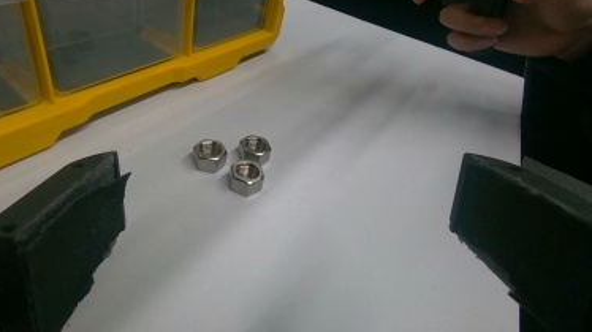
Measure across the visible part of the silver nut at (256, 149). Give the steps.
True span ≈ 2.1 cm
Opposite edges: (240, 145), (269, 152)
Apparent span = √((269 − 240)² + (152 − 145)²) = 30 px
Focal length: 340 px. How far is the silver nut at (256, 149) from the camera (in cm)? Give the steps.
Depth = focal length × true span / apparent span = 340 × 2.1 / 30 = 23.8 cm
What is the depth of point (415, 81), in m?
0.416
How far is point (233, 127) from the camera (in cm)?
27.6
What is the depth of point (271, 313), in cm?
16.8
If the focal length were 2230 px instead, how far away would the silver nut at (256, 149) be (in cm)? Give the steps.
Depth = focal length × true span / apparent span = 2230 × 2.1 / 30 = 156.1 cm
